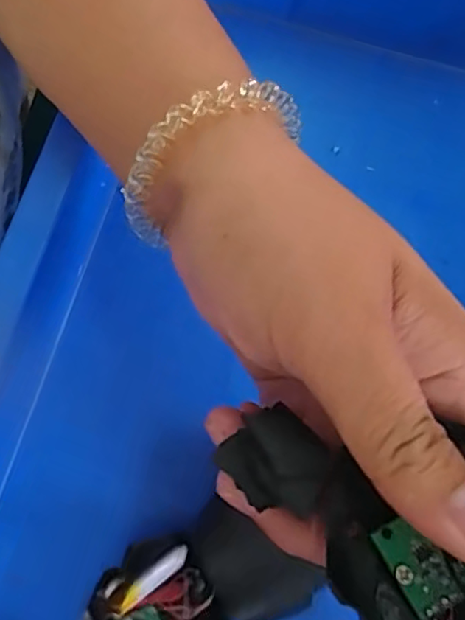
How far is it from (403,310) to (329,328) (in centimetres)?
2.4

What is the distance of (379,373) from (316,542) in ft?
0.161

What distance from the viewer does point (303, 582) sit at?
0.262 metres

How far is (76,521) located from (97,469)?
0.022 m

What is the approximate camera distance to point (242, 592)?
26.0 centimetres

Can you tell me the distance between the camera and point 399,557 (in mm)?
139

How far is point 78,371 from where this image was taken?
285 millimetres

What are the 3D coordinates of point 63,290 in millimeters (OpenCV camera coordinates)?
(-88, -13, 283)

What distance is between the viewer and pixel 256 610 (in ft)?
0.858

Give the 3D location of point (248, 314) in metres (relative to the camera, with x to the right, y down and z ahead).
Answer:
(0.003, -0.001, 0.131)

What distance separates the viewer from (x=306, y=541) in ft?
0.492

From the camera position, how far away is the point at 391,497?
0.128 metres

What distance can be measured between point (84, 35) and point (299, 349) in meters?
0.129

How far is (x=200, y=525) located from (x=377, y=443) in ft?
0.533

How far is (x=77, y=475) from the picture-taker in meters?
0.278

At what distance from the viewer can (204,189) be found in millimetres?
141

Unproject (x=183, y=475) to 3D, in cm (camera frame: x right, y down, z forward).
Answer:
(-2.4, 7.0, 27.6)
